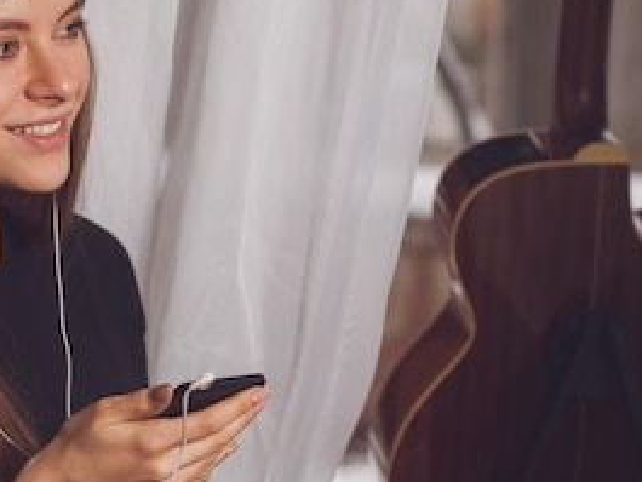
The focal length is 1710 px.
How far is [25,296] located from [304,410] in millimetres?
328

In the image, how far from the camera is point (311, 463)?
5.26ft

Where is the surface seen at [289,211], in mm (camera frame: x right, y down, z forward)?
(-30, -27, 1600)

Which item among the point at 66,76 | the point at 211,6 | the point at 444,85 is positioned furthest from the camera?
the point at 444,85

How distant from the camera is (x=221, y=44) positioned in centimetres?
157

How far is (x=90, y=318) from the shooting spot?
1419mm

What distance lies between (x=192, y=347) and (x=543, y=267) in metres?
0.40

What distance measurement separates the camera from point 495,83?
261cm

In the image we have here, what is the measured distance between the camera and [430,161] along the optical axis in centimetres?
270

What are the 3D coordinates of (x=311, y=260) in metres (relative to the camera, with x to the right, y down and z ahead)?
(-0.01, 0.02, 1.59)

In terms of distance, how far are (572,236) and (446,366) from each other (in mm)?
189

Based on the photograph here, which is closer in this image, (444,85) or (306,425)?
(306,425)

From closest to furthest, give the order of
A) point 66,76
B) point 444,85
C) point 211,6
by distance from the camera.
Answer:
point 66,76 < point 211,6 < point 444,85

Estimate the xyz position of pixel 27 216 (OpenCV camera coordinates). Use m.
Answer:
(-0.24, -0.02, 1.42)

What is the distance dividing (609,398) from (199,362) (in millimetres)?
469

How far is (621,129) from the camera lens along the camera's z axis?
2.10m

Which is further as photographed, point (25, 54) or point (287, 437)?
point (287, 437)

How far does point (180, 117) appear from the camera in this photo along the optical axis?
164 centimetres

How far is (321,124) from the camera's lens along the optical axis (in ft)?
5.22

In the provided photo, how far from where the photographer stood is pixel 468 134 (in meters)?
2.60

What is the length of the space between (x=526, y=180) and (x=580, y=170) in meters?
0.06

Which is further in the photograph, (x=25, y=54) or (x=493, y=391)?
(x=493, y=391)

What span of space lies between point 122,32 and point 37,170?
36 cm
